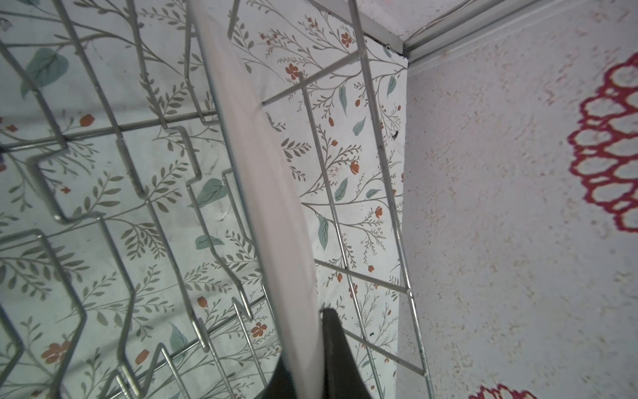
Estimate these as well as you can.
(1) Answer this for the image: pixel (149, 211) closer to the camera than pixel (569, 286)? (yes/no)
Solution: Yes
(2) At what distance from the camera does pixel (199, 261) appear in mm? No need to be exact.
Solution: 190 mm
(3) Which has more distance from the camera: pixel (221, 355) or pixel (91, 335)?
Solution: Pixel (221, 355)
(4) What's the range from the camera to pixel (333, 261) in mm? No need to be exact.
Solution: 275 mm
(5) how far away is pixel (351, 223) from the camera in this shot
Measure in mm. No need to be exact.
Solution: 290 mm
